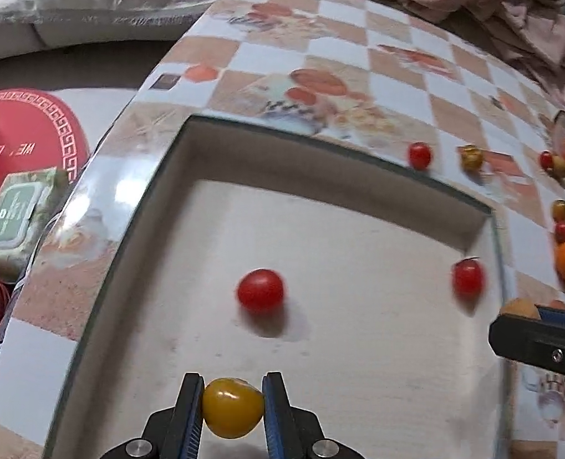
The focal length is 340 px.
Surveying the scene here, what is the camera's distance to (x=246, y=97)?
0.877 feet

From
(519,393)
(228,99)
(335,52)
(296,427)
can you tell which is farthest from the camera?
(335,52)

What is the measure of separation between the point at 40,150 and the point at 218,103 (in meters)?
0.39

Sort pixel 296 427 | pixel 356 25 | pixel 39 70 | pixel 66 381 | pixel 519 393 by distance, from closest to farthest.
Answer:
1. pixel 296 427
2. pixel 66 381
3. pixel 519 393
4. pixel 356 25
5. pixel 39 70

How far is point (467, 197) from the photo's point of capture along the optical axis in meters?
0.20

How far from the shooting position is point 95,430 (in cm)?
12.4

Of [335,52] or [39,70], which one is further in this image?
[39,70]

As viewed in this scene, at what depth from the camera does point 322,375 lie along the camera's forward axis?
0.16 m

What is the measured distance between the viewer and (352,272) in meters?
0.19

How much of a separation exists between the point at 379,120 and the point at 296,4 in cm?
25.4

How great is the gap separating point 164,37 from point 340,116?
3.203 ft

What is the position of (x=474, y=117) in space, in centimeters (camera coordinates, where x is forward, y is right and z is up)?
(32.6, 21.5, 13.3)

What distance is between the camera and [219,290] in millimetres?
174

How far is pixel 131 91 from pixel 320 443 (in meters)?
1.24

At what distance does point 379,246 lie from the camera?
0.21m

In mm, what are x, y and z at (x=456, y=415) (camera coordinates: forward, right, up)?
(158, 106, -100)

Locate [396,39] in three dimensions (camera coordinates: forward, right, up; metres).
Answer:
(0.391, 0.158, 0.258)

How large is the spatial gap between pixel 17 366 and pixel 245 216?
161mm

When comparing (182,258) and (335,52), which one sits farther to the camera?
(335,52)

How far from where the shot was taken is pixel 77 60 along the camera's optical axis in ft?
3.73

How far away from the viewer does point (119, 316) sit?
15.5 centimetres

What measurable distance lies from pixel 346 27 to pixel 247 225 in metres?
0.34

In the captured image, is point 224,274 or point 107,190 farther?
point 107,190
